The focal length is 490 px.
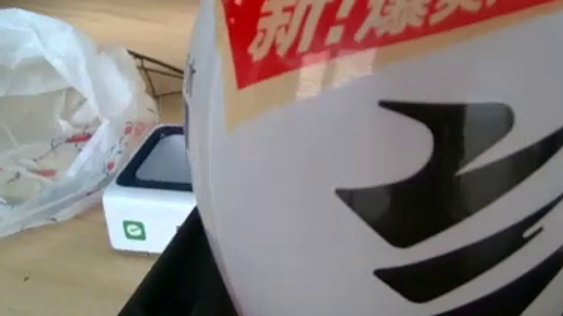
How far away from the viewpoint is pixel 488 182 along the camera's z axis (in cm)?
5.9

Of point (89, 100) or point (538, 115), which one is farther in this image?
point (89, 100)

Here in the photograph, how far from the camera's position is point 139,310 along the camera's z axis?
8.1cm

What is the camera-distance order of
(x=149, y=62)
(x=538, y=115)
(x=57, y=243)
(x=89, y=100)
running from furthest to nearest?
1. (x=149, y=62)
2. (x=89, y=100)
3. (x=57, y=243)
4. (x=538, y=115)

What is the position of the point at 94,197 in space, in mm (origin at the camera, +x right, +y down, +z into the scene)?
(-176, 39, 498)

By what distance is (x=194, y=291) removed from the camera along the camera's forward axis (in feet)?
0.284

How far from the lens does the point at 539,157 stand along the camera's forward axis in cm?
5.9

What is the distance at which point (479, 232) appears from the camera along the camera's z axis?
6.2 centimetres

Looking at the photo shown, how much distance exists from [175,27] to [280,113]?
783mm

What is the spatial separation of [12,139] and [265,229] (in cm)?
66.5

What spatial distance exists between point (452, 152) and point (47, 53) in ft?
2.124

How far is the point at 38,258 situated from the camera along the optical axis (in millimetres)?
445

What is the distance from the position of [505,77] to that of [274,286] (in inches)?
1.68

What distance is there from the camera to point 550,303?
0.069 m

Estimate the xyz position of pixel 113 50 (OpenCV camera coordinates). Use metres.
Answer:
(-0.191, -0.123, 0.611)

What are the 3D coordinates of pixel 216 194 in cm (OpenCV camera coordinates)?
(-0.9, 0.5, 7.3)

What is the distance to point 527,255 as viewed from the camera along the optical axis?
64mm

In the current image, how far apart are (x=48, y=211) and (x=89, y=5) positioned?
0.470 metres

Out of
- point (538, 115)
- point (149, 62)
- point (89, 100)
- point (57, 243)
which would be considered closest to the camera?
point (538, 115)

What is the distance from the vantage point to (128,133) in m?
0.553

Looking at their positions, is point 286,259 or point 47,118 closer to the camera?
point 286,259

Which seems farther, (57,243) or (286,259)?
(57,243)
